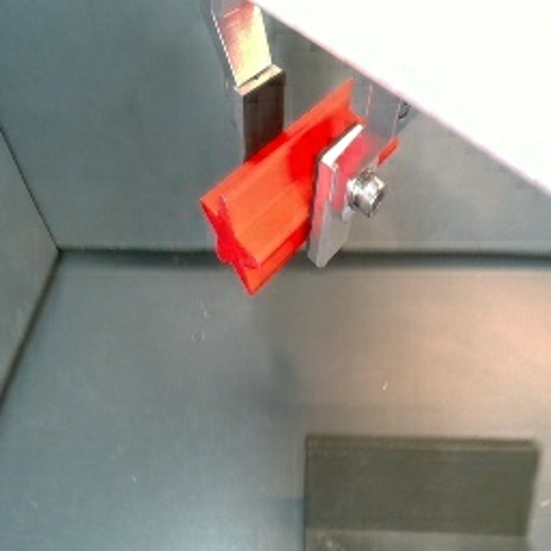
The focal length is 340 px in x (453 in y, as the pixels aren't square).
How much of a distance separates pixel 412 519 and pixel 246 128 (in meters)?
0.173

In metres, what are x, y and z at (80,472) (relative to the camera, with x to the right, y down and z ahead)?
(-0.117, 0.091, 0.207)

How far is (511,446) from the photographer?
171 mm

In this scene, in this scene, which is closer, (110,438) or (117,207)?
(110,438)

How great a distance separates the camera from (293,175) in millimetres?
141

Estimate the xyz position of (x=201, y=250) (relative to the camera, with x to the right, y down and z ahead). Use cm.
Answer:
(-5.6, -1.7, 27.7)

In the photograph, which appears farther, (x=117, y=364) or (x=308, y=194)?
(x=117, y=364)

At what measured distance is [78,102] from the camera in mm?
264

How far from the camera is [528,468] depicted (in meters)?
0.171

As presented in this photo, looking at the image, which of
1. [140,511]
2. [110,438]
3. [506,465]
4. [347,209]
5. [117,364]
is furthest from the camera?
[117,364]

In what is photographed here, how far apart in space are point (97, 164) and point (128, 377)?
0.132 meters

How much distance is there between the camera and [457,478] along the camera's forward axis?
0.174 m

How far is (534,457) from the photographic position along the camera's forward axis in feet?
0.558

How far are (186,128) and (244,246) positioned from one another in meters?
0.167

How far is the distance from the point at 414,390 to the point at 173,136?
0.226 meters

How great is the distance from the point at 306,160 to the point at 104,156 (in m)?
0.197

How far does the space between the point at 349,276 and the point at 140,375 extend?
16.6cm

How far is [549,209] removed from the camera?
0.259m

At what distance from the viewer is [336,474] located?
0.177 meters

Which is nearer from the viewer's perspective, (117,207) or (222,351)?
(222,351)

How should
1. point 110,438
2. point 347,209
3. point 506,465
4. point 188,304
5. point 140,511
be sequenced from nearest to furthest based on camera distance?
point 347,209
point 506,465
point 140,511
point 110,438
point 188,304

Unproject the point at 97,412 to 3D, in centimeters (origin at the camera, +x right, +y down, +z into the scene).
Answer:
(-11.5, 6.8, 22.4)

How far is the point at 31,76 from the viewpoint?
262 millimetres
